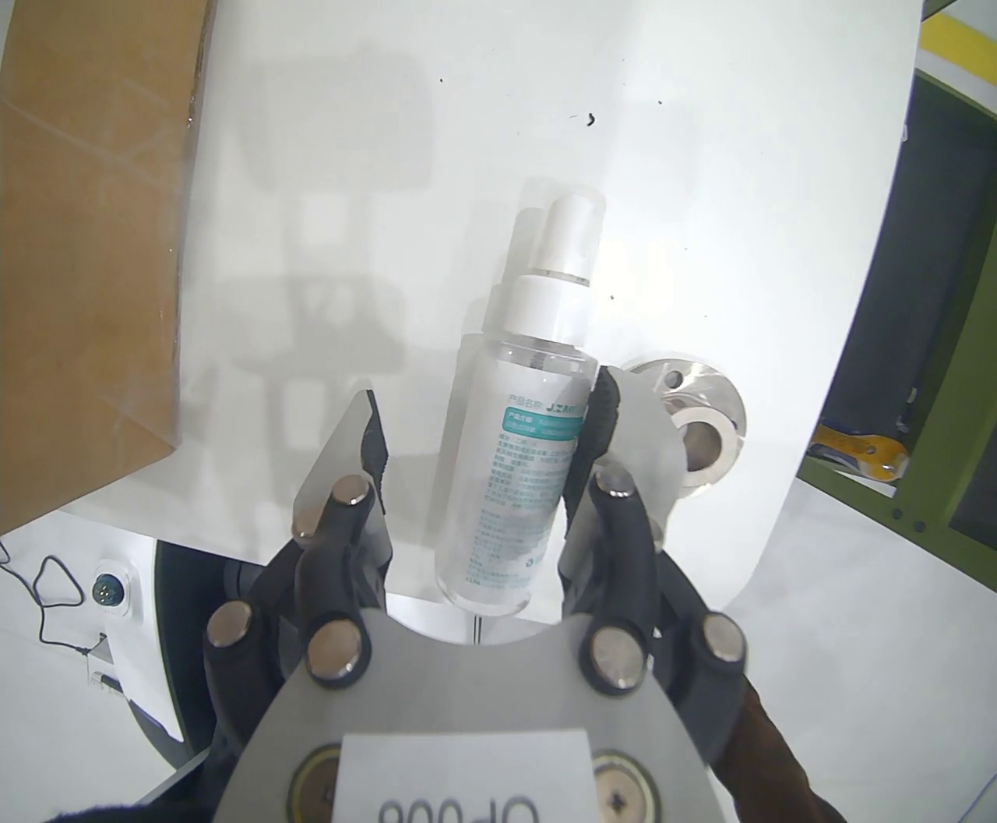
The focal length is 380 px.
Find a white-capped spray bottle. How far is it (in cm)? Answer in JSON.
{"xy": [531, 384], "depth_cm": 10.4}
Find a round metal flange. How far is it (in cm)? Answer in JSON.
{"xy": [704, 404], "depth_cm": 13.6}
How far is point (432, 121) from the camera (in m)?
0.129
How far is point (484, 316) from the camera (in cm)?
14.3
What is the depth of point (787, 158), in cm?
12.4
